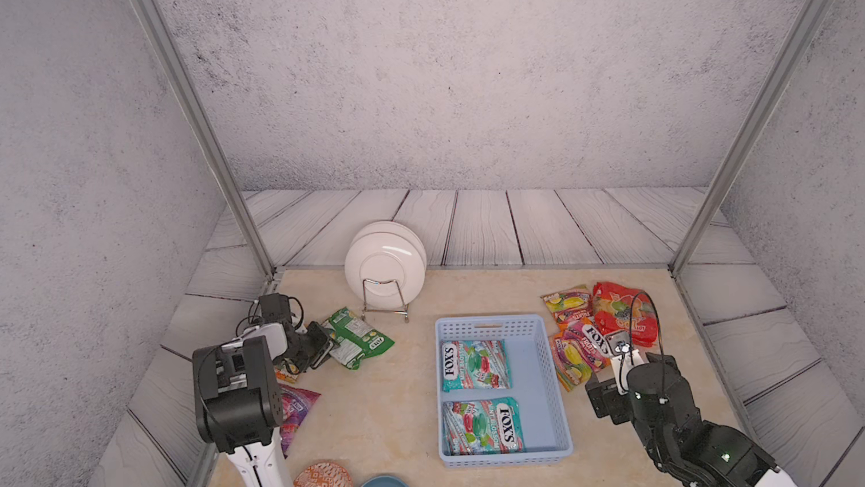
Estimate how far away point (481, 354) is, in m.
1.017
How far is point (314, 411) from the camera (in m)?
0.955
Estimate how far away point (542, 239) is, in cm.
119.8
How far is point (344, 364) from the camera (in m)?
1.005
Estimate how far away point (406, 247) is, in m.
1.023
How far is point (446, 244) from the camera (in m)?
1.208
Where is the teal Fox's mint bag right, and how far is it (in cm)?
(476, 363), 100.2 cm
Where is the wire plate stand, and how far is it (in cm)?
(406, 315), 110.3 cm
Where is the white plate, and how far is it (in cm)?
(384, 262), 103.2 cm
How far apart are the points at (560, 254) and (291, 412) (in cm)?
82.0
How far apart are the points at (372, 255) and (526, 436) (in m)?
0.536
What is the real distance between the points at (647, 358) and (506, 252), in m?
0.589
